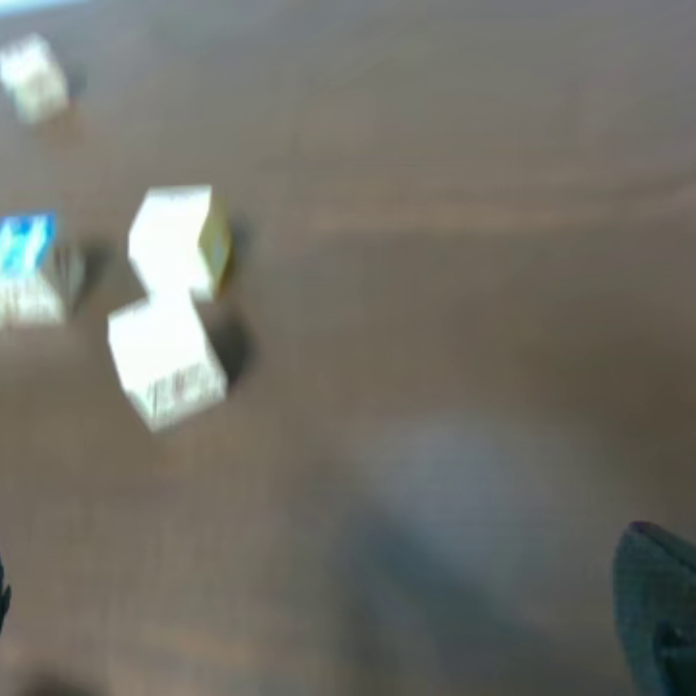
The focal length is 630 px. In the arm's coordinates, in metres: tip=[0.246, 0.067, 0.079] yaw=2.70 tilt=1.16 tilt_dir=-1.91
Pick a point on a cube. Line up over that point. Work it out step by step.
Cube: at (180, 231)
Spot straight below the gripper: below the picture
Gap right in the picture ≈ -0.061 m
Gap up in the picture ≈ 0.165 m
Picture right, in the arm's axes = (cos(yaw), sin(yaw)) = (cos(2.70), sin(2.70)) = (-0.904, 0.427)
Picture up, in the arm's axes = (-sin(yaw), cos(yaw)) = (-0.427, -0.904)
Move = gap right × picture right + gap up × picture up = -0.061 × (-0.904, 0.427) + 0.165 × (-0.427, -0.904) = (-0.015, -0.175) m
New position = tip + move = (0.246, 0.067) + (-0.015, -0.175) = (0.231, -0.108) m
Length of the move = √((-0.015)² + (-0.175)²) = 0.176 m
Lined up before the move (within 0.02 m)? 0.176 ≥ 0.02, so no
